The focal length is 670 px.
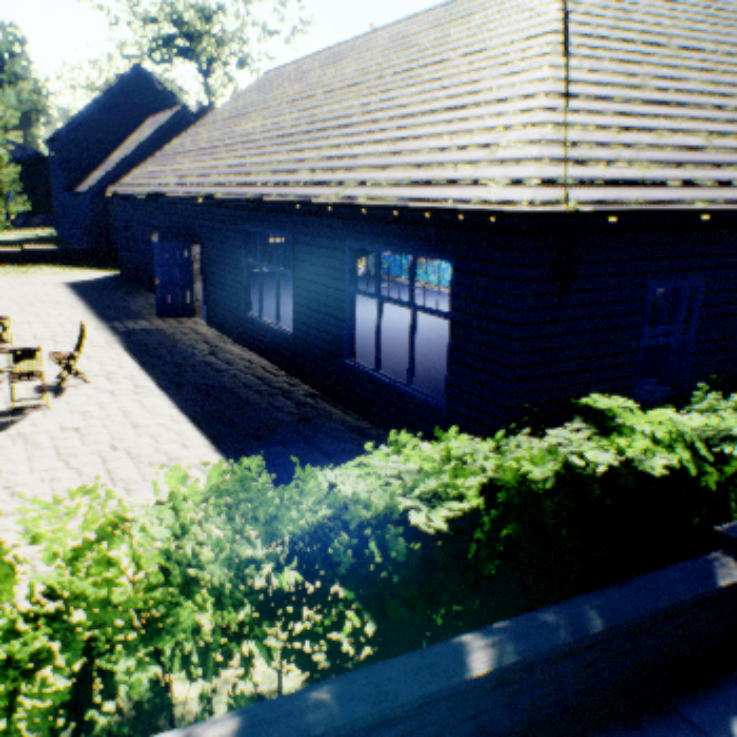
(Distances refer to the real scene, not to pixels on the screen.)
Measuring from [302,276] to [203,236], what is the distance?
6.30m

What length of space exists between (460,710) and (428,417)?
5.48 m

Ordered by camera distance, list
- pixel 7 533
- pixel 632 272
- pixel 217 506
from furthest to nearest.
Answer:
pixel 632 272, pixel 7 533, pixel 217 506

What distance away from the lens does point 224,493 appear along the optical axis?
14.1 ft

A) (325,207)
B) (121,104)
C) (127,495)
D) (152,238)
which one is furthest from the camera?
(121,104)

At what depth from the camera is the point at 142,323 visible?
18.5m

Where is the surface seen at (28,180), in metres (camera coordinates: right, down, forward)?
(-31.56, -17.42, 59.96)

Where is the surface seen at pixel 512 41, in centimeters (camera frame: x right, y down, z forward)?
(229, -533, 1140)

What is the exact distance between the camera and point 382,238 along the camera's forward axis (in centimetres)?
1013

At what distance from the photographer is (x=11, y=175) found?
28212 mm

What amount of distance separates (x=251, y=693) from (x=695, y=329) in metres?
7.60

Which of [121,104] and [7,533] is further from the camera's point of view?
[121,104]

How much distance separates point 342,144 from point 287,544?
1010 cm

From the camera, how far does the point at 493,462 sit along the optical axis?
5.20 m

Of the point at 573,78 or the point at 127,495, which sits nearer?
the point at 127,495

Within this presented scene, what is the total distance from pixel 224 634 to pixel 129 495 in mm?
4136

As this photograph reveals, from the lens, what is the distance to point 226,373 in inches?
538

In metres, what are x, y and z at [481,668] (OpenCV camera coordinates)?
(0.69, 1.89, 4.29)

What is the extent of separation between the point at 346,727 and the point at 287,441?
21.3 ft

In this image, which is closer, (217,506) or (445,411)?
(217,506)

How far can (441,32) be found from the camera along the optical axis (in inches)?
572

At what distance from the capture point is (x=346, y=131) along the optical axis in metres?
13.3

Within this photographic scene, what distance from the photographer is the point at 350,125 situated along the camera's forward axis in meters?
13.4
